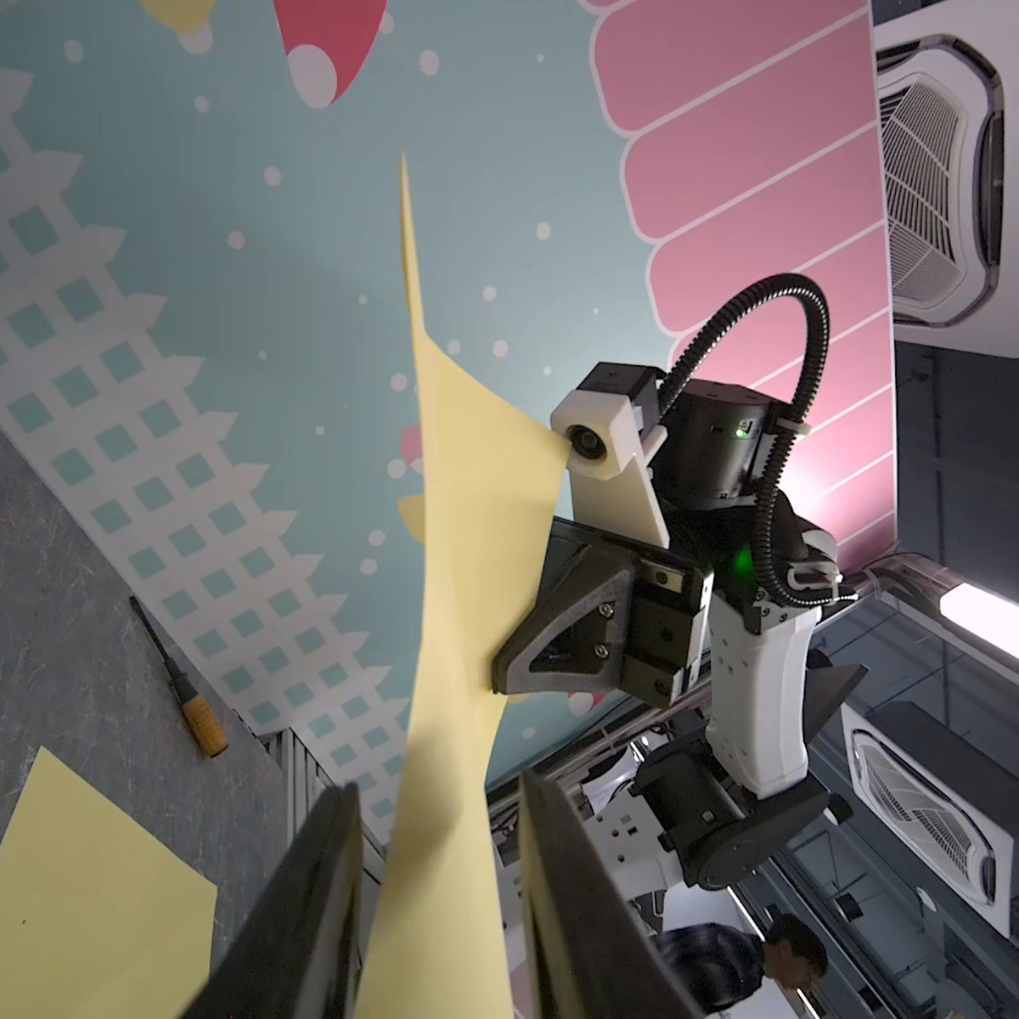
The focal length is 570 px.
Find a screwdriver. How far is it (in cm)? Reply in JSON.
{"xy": [199, 716], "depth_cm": 53.0}
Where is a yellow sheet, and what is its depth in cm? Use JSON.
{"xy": [92, 921], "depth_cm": 33.9}
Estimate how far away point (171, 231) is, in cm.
52.4
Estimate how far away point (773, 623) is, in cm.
36.8
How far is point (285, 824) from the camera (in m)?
0.622
